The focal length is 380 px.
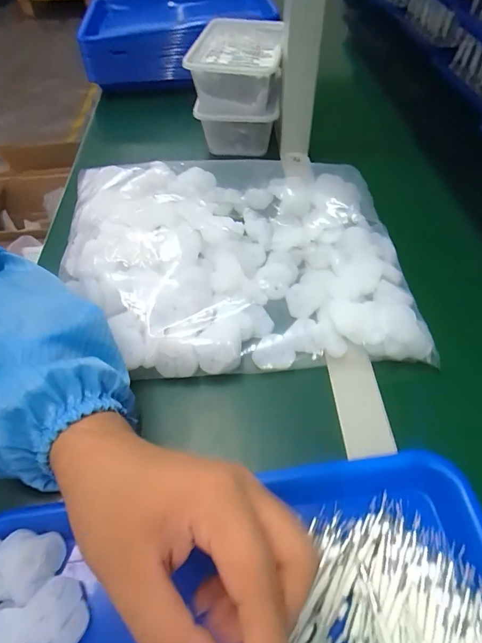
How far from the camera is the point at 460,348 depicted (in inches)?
24.20

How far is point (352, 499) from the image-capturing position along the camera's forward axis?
0.891ft

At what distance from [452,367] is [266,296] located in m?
0.423

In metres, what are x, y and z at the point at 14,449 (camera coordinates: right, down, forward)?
(-0.132, 0.075, 0.229)

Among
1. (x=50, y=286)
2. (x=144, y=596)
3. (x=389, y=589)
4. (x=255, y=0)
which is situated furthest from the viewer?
(x=255, y=0)

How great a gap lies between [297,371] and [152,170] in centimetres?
27.5

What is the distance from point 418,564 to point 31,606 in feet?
0.754

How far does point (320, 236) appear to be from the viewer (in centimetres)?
42.8

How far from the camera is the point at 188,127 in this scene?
0.530 metres

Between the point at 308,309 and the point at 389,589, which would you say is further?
the point at 308,309

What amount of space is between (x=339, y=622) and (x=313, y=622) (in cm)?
1.7

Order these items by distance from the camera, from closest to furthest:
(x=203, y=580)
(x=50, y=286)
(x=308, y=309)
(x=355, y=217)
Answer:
(x=203, y=580), (x=50, y=286), (x=308, y=309), (x=355, y=217)

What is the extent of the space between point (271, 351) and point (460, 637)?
0.705 ft

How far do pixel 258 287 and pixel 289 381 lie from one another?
0.336 ft

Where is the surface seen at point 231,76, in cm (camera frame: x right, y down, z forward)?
(-1.1, -28.8, 44.4)

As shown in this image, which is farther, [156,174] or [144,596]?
[156,174]

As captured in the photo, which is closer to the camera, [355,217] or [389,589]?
[389,589]

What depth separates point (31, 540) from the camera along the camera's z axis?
247mm

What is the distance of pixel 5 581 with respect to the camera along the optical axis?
232 mm

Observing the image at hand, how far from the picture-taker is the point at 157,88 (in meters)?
0.648

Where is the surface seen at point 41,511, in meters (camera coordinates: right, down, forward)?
(-0.131, 0.124, 0.257)

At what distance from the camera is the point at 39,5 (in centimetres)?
203.0

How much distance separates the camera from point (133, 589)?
6.74 inches
